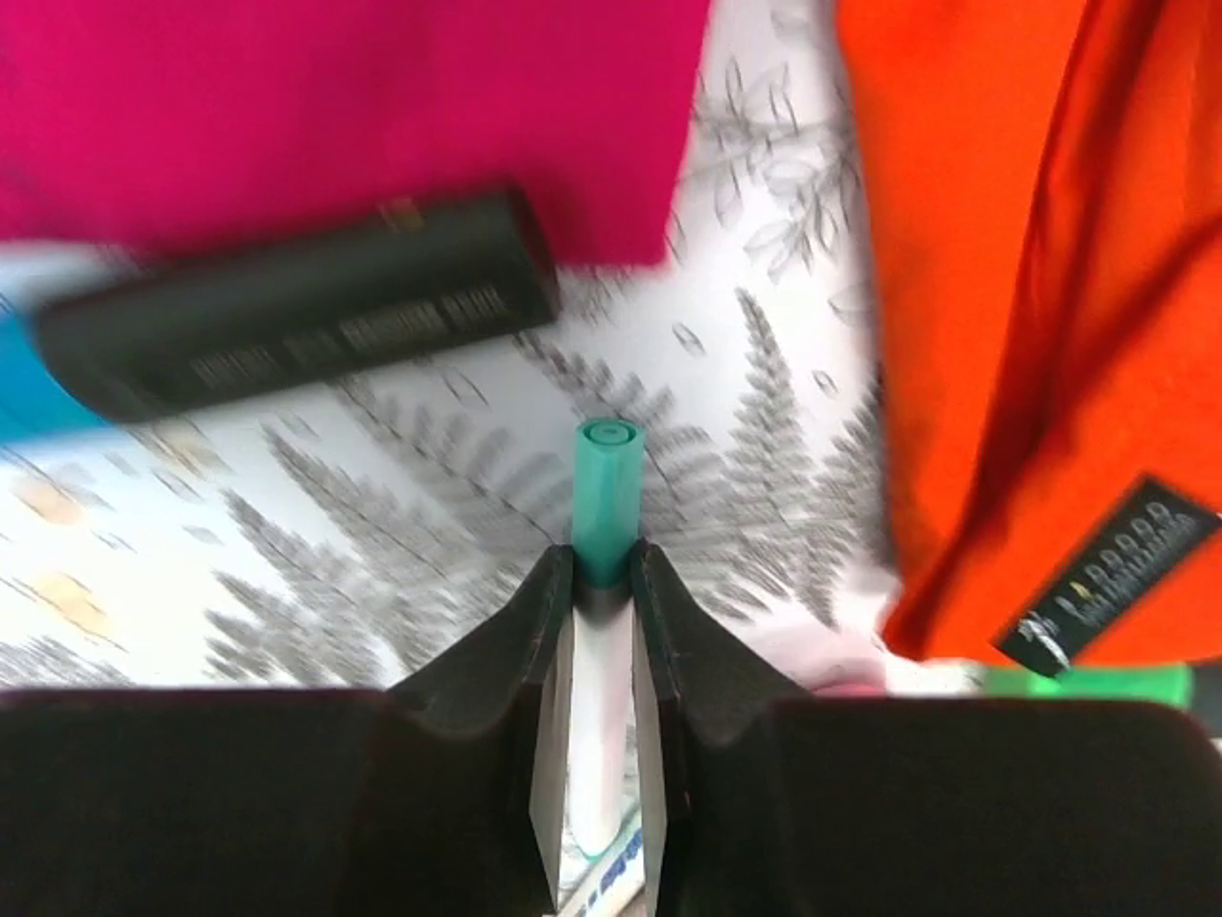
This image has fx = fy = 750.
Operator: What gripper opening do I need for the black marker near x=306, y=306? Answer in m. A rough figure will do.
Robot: around 0.02 m
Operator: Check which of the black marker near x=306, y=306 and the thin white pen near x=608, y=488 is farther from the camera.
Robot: the thin white pen
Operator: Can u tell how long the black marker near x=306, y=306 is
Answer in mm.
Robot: around 74 mm
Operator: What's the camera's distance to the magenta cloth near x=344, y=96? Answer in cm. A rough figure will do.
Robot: around 9 cm
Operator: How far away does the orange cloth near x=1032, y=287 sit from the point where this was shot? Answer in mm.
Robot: around 109 mm
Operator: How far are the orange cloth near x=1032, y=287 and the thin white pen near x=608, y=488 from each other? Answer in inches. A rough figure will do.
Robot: around 3 in
